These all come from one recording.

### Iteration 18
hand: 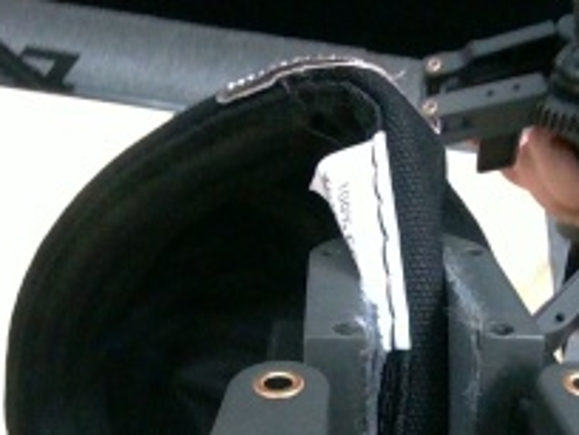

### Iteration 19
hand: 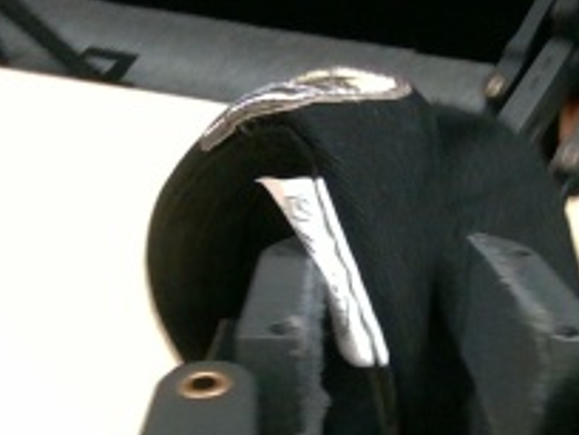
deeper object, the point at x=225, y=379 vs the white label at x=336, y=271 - The white label at x=336, y=271
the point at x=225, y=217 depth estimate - 6.0in
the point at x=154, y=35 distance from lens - 64.3in
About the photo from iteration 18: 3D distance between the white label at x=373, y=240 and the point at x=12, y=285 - 11.9in
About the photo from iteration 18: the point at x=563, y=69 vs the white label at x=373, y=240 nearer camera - The white label at x=373, y=240
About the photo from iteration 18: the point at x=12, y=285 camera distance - 13.6in
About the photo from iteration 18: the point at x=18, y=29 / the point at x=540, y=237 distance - 59.5in
